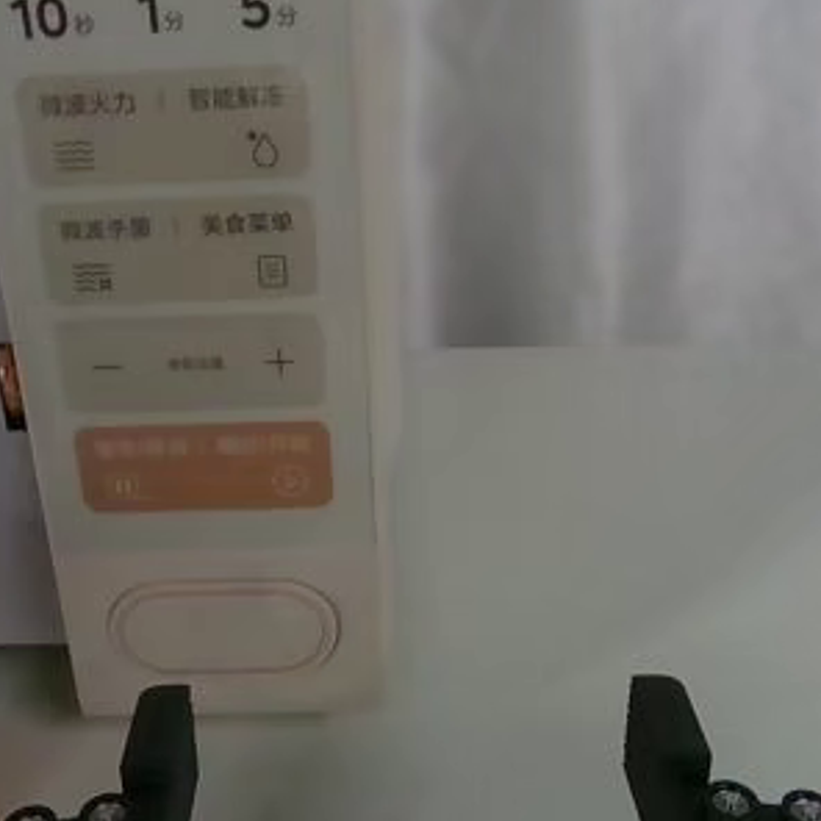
The length of the button located at (223, 628) is about 56 mm.
